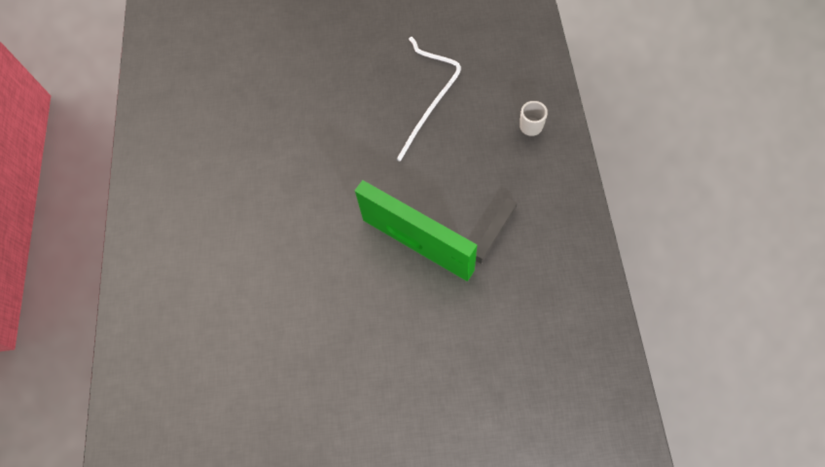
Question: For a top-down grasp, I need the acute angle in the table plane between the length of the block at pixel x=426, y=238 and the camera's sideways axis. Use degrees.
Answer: Roughly 33°.

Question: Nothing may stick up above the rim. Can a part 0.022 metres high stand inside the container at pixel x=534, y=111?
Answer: Yep.

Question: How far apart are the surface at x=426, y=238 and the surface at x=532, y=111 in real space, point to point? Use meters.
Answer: Roughly 0.319 metres.

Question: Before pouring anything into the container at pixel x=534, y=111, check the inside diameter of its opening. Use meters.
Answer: Roughly 0.036 metres.

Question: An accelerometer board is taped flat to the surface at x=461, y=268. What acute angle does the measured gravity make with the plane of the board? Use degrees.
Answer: Roughly 0°.

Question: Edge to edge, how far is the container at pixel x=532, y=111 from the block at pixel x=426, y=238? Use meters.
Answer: Roughly 0.255 metres.

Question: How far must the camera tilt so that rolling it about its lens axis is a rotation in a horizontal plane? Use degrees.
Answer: Roughly 24°.

